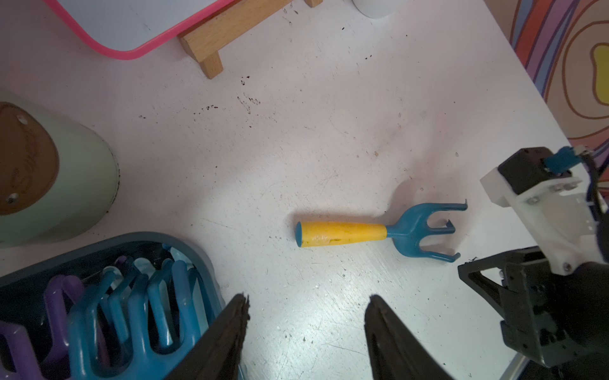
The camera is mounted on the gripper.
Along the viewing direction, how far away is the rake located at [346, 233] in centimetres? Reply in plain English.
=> From the look of it, the rake is 22.7 cm from the camera.
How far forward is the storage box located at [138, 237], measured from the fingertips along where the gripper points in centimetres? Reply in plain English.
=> The forward offset of the storage box from the gripper's fingertips along the gripper's axis is 5.3 cm.
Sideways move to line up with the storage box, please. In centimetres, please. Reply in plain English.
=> The left/right displacement of the storage box relative to the tool tip is 11.4 cm left.
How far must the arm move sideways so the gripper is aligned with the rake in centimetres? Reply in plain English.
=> I need to move sideways to line up with the rake, and the move is 4.4 cm right.
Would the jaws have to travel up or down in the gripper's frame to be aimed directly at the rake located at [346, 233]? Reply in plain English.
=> In the gripper's frame, the vertical direction toward the rake located at [346, 233] is down.
